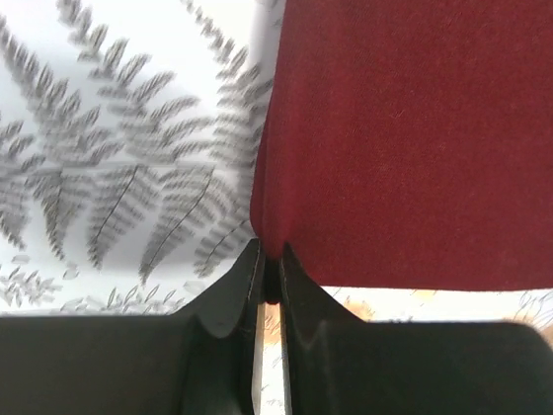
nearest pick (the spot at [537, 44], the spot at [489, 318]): The spot at [537, 44]
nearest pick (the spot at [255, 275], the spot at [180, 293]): The spot at [255, 275]
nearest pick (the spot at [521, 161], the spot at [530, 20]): The spot at [530, 20]
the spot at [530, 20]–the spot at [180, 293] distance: 152 mm
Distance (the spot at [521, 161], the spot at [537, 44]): 41 mm
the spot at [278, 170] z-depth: 126 mm
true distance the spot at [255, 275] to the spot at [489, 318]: 162 mm
